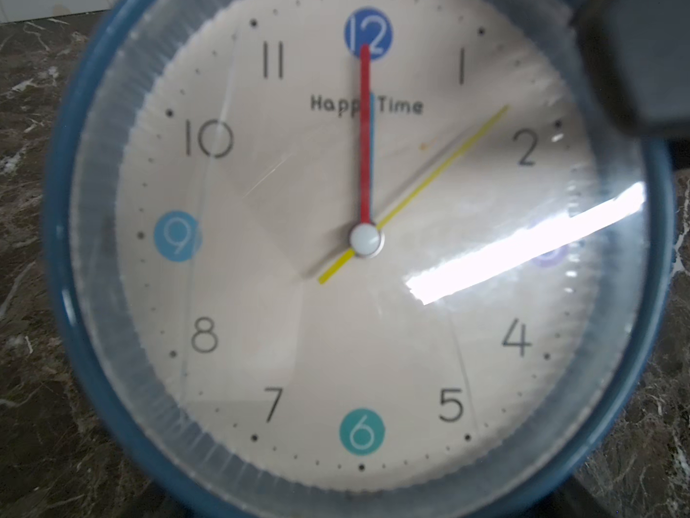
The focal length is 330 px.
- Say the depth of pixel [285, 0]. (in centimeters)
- 7.4 centimeters
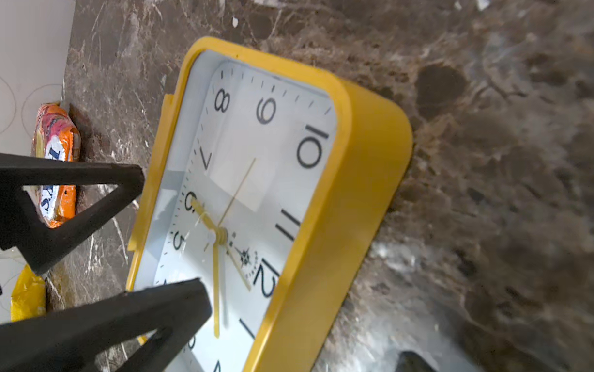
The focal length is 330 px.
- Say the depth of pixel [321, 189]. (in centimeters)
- 9.6 centimeters
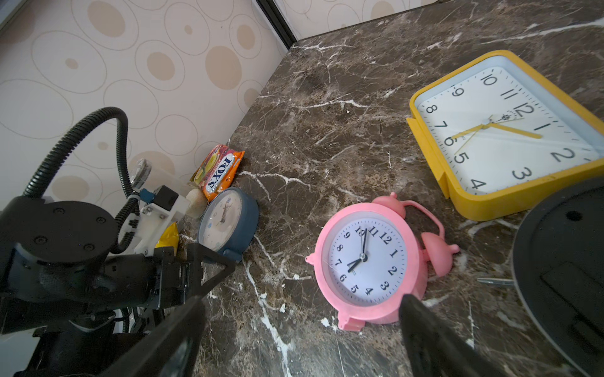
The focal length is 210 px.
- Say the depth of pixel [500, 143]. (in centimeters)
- 18.9 centimeters
